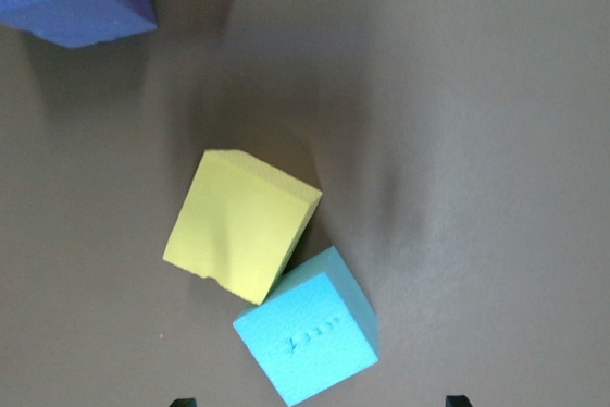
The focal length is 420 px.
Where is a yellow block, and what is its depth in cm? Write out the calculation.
Location: (245, 214)
Edges: (186, 197), (292, 250)
Apparent size = √((292 - 186)² + (250 - 197)²) = 119 px
Actual size ≈ 5.9 cm
Depth = focal length × actual size / apparent size = 420 × 5.9 / 119 = 20.8 cm
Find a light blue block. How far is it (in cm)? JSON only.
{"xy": [310, 335], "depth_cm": 22.5}
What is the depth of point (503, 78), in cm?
24.5
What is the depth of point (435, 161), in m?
0.258
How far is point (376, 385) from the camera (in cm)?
29.5
